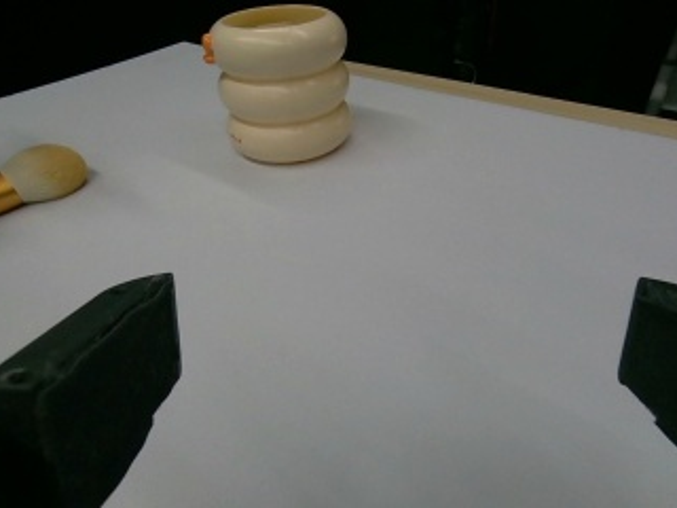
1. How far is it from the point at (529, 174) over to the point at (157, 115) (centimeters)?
Somewhere around 36.3cm.
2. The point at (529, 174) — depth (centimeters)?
32.9cm or so.
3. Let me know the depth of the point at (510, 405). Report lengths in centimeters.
Somewhere near 19.0cm.
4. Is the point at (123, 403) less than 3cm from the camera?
No
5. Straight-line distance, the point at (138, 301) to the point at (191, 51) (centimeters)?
Roughly 65.9cm in a straight line.
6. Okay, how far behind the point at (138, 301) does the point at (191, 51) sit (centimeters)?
56.6cm more distance.
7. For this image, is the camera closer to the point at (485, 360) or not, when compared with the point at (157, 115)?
Yes
